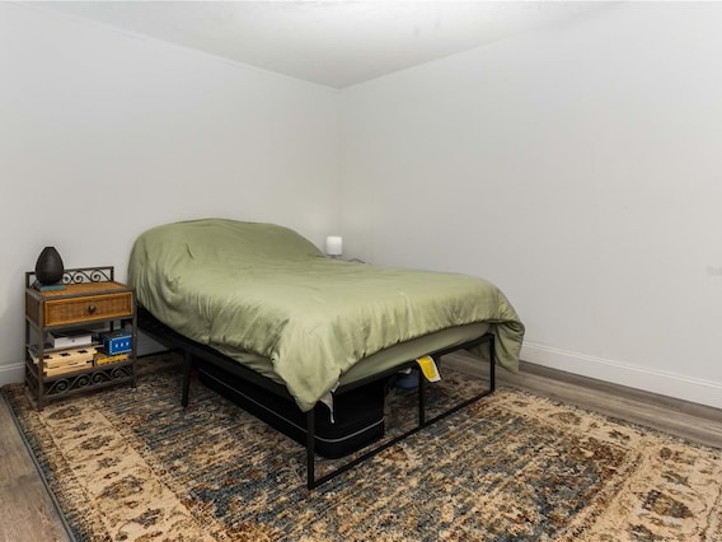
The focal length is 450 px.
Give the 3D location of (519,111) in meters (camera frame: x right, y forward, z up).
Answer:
(1.16, 3.35, 1.17)

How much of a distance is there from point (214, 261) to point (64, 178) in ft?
3.65

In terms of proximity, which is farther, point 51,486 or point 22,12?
point 22,12

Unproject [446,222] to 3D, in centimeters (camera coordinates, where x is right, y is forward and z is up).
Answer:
(72, 384, 41)

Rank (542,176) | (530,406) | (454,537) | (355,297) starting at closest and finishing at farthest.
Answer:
1. (454,537)
2. (355,297)
3. (530,406)
4. (542,176)

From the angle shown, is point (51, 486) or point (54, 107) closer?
point (51, 486)

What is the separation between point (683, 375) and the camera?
2.75 metres

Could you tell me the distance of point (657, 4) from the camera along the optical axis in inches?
106

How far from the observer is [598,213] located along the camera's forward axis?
9.89ft

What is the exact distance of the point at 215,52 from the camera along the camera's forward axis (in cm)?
359

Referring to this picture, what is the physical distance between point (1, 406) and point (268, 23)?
112 inches

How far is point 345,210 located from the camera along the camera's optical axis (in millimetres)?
4684

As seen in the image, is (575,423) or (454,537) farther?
(575,423)

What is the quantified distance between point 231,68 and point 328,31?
104 cm

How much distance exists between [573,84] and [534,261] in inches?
47.9

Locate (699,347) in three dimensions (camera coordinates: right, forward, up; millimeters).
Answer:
(1955, 2684, -444)

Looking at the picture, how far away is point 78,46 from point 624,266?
3.82m

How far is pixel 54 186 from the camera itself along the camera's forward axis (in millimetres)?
2874

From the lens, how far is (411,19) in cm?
301

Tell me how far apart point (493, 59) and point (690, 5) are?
1.21 metres

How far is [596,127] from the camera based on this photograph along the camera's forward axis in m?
2.99

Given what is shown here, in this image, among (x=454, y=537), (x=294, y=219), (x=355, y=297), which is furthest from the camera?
(x=294, y=219)

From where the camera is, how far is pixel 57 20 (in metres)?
2.82
